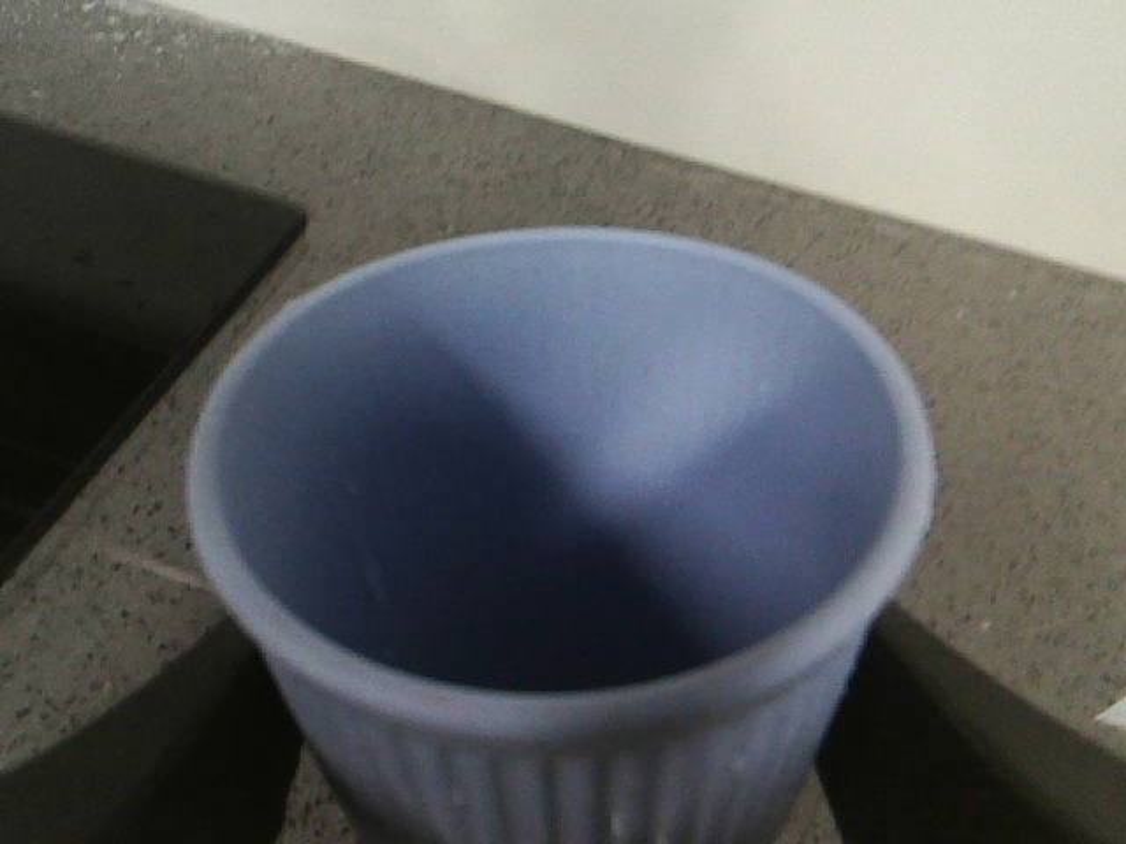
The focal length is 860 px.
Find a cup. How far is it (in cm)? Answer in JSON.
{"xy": [560, 505], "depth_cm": 15.0}
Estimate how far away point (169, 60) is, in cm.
35.4
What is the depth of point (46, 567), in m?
0.215
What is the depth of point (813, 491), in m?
0.118
